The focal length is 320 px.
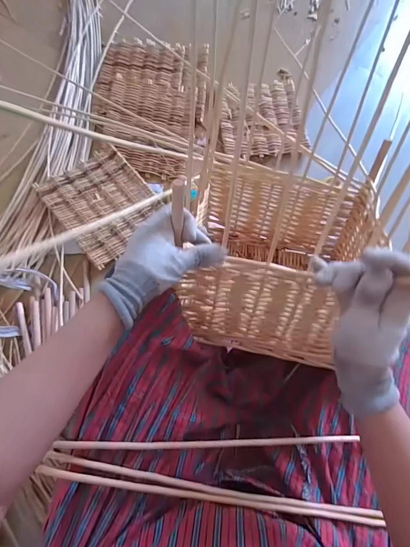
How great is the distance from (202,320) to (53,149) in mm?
747

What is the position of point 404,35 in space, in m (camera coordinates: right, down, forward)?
(0.661, -0.790, 1.077)

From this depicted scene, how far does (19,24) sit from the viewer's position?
1.060 meters

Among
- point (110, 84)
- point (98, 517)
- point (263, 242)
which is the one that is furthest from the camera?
point (110, 84)

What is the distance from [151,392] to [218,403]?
0.124 meters

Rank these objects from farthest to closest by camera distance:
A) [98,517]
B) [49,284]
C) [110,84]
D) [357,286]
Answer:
1. [110,84]
2. [49,284]
3. [98,517]
4. [357,286]

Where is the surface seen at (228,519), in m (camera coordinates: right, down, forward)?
(0.026, 0.271, 0.358)

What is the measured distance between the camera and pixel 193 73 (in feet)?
3.421

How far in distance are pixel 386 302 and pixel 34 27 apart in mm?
1339

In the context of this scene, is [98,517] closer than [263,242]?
Yes

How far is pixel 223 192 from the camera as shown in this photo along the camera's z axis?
642 mm

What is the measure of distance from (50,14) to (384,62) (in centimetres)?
112.9

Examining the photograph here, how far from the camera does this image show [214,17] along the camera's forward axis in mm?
1098

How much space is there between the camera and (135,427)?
0.405m

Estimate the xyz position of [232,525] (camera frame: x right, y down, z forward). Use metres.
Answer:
(0.029, 0.272, 0.350)

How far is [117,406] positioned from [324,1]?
1.454m

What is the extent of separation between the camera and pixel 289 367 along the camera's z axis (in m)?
0.577

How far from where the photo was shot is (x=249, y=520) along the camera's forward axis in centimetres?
36.0

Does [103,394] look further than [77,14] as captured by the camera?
No

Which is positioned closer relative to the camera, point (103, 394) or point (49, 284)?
point (103, 394)

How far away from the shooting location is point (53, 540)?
37.2 cm

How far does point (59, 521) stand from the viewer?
37.7cm

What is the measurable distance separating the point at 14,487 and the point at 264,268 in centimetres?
33.2
